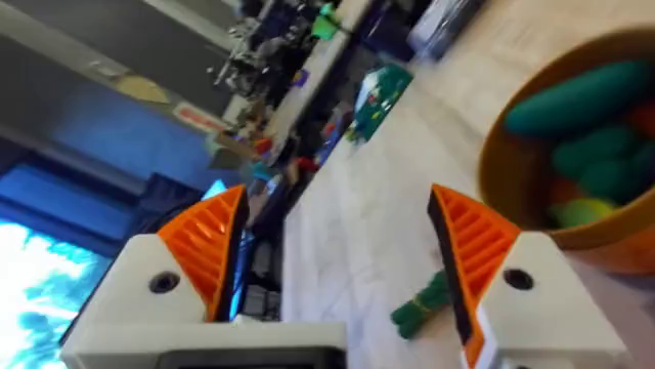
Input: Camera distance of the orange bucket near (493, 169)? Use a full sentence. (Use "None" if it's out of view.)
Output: Seen from the camera, the orange bucket near (493, 169) lies at a depth of 27.8cm.
